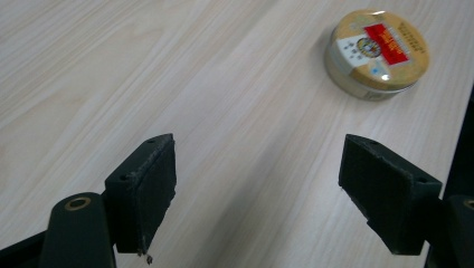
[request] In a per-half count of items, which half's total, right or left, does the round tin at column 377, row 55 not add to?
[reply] Left
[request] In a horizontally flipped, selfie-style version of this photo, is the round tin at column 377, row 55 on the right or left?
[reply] Left
